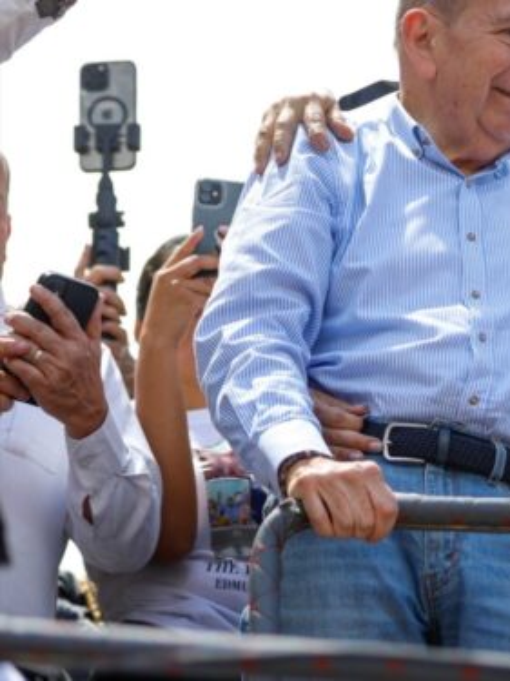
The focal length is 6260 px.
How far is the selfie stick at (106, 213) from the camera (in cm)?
1444.5
